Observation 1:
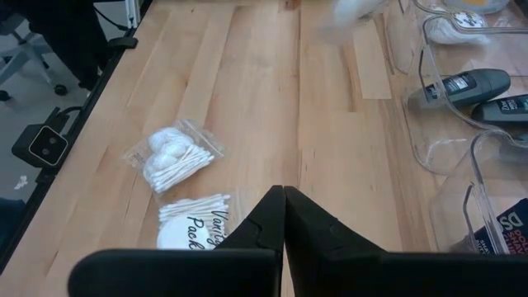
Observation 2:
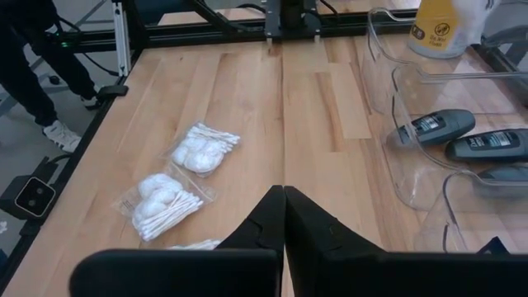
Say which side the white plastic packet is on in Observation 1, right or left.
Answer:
left
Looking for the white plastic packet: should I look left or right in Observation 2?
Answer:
left
